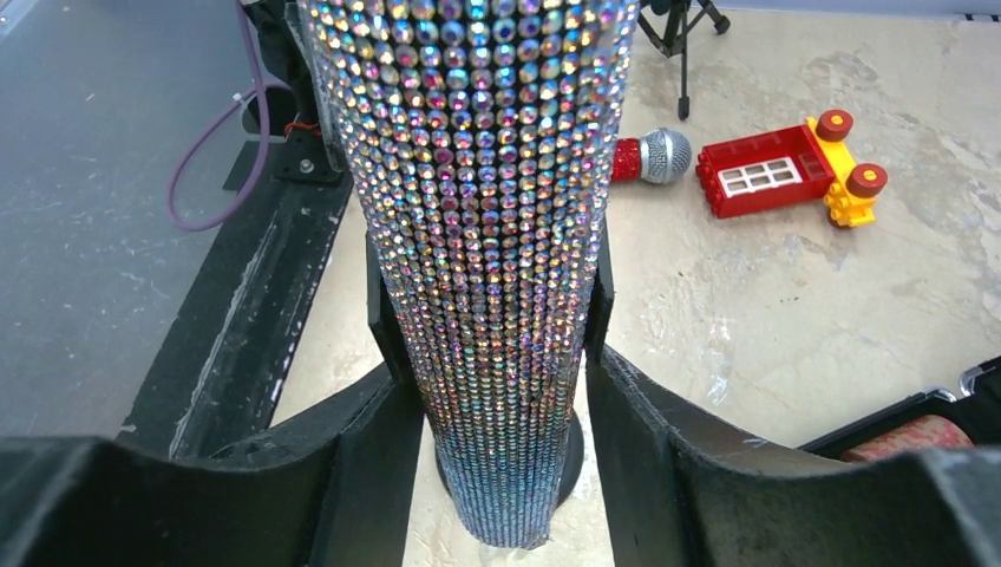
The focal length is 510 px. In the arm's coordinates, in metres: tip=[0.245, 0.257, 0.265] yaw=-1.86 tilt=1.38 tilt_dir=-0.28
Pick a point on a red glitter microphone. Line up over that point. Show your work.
Red glitter microphone: at (652, 156)
Where the gripper would land: (503, 381)
Offset right in the picture ≈ 0.124 m
Offset up in the picture ≈ 0.291 m
Picture right, in the arm's axes = (cos(yaw), sin(yaw)) = (cos(-1.86), sin(-1.86)) = (-0.285, -0.958)
Picture up, in the arm's axes = (-sin(yaw), cos(yaw)) = (0.958, -0.285)
Move = offset right × picture right + offset up × picture up = 0.124 × (-0.285, -0.958) + 0.291 × (0.958, -0.285) = (0.243, -0.202) m
Goal = tip + move = (0.245, 0.257) + (0.243, -0.202) = (0.488, 0.055) m
Length of the move = √(0.243² + (-0.202)²) = 0.316 m
Already lined up (within 0.02 m)? 0.316 ≥ 0.02, so no
